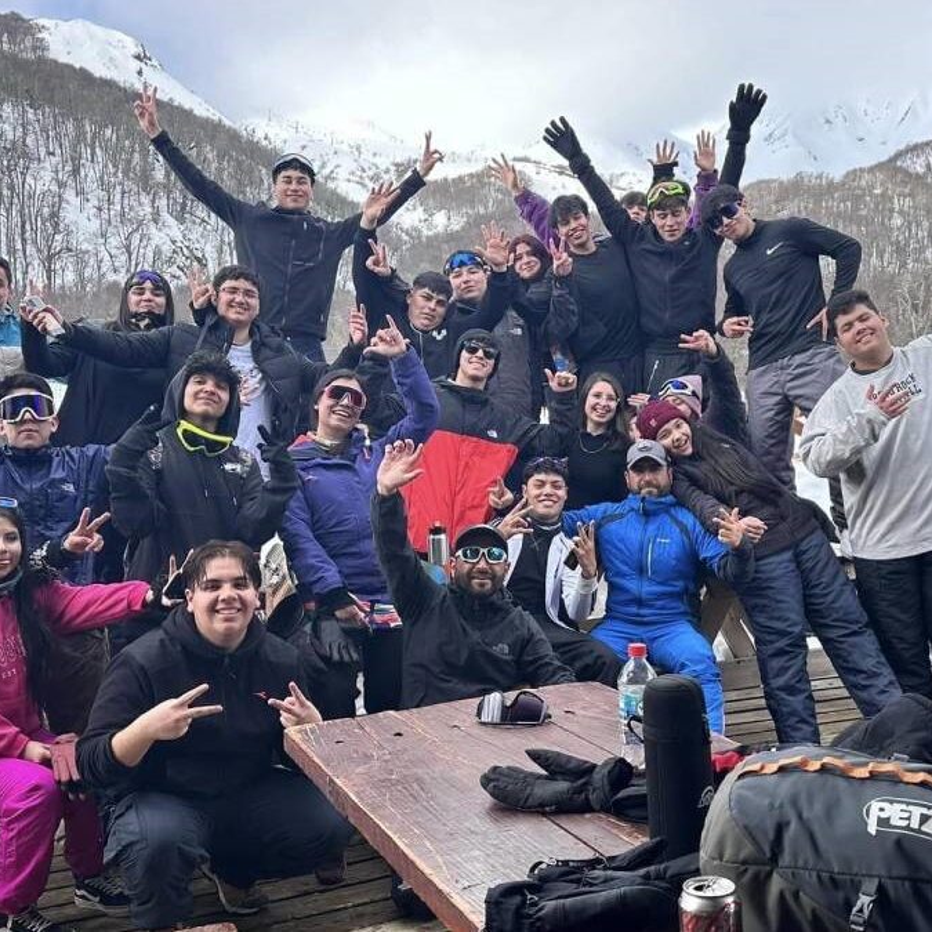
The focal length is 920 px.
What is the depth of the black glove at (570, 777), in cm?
200.8
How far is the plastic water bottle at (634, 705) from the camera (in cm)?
235.4
